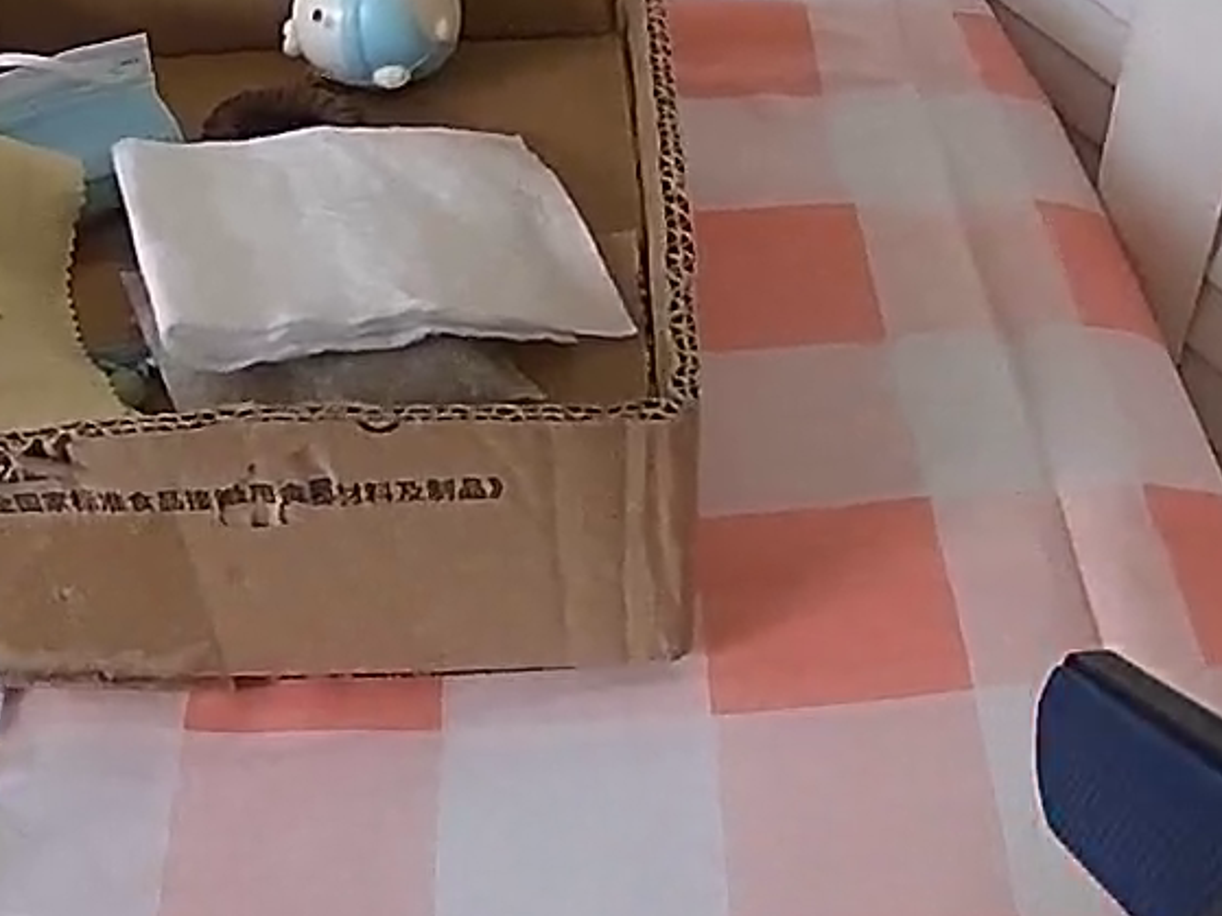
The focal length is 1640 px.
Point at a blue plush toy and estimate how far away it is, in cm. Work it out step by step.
Position in the image: (374, 16)
Endpoints: (289, 9), (460, 9)
Apparent span = 460 - 289 = 171 px
True span ≈ 5.0 cm
Depth = focal length * true span / apparent span = 1640 * 5.0 / 171 = 48.0 cm
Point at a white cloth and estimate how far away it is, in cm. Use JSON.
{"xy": [302, 243], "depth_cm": 38.7}
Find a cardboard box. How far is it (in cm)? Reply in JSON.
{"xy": [398, 538], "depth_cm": 30.4}
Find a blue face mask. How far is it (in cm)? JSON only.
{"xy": [95, 95], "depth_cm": 43.8}
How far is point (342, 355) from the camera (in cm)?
36.8
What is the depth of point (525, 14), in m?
0.51
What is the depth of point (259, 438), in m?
0.29
